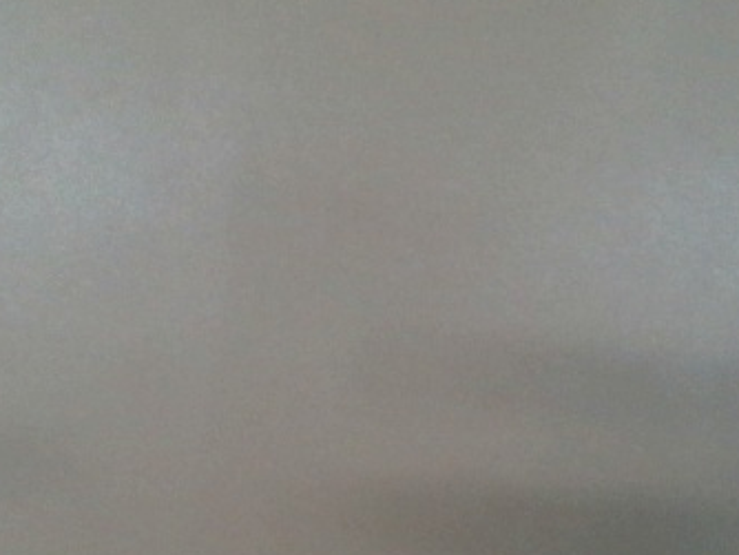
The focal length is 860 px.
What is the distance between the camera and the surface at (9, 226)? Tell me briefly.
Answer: The depth of the surface at (9, 226) is 0.429 metres.
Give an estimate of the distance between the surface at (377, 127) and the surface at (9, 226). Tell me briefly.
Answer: Going straight from the surface at (377, 127) to the surface at (9, 226) covers 0.193 metres.
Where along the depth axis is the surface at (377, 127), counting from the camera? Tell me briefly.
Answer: The distance from the camera to the surface at (377, 127) is 0.442 metres.
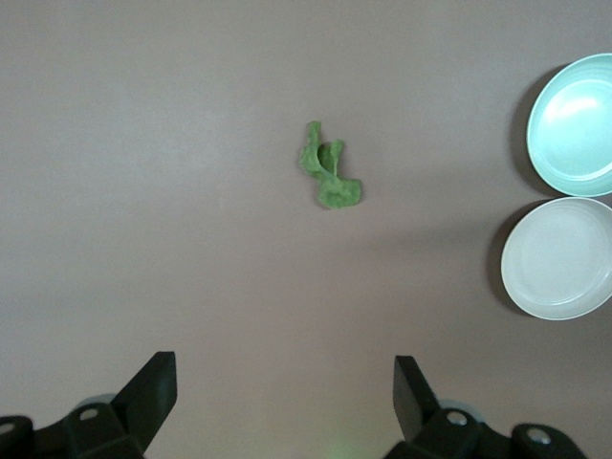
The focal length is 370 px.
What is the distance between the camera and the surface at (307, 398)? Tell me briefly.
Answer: The depth of the surface at (307, 398) is 0.642 metres.
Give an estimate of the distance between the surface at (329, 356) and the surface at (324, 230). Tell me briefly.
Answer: Going straight from the surface at (329, 356) to the surface at (324, 230) covers 0.216 metres.
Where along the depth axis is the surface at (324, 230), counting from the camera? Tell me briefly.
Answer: The distance from the camera to the surface at (324, 230) is 0.582 metres.
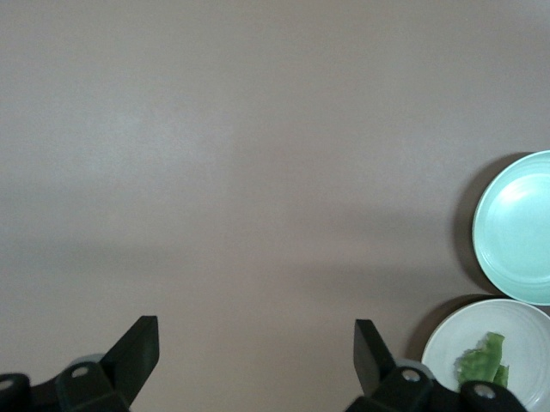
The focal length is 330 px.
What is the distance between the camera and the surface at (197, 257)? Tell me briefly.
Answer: The depth of the surface at (197, 257) is 0.434 metres.
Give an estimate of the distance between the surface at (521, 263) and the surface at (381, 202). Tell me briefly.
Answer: Going straight from the surface at (521, 263) to the surface at (381, 202) covers 0.204 metres.
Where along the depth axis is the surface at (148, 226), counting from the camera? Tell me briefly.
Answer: The distance from the camera to the surface at (148, 226) is 0.429 metres.
